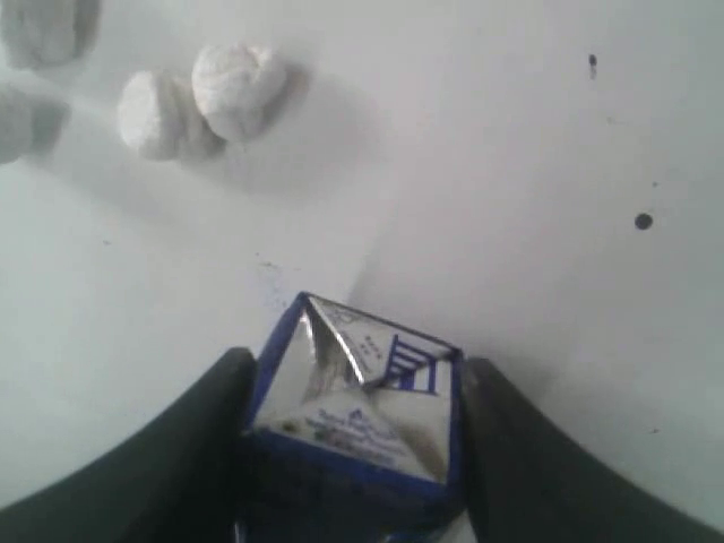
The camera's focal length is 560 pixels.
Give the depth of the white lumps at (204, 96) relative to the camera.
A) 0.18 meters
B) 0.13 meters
B
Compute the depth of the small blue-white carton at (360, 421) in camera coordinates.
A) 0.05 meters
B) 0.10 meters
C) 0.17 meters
B
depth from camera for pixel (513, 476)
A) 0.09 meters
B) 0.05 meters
A
